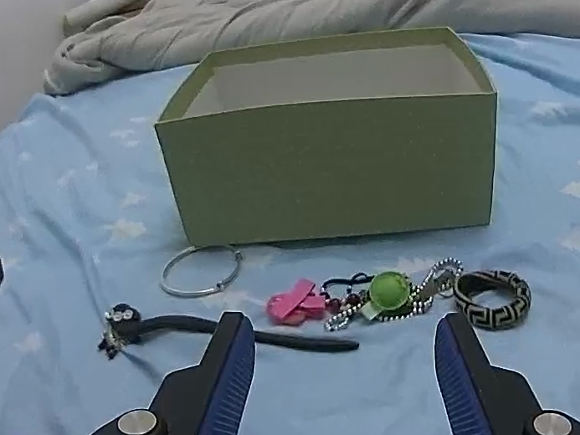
- Which item needs a wide doorway for the arm to carry it through, the green box at pixel (367,131) or the jewelry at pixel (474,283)?
- the green box
- If a robot planned a grasp for the green box at pixel (367,131) assuming it was the size of the jewelry, would it underestimate or overestimate the object's width?
- underestimate
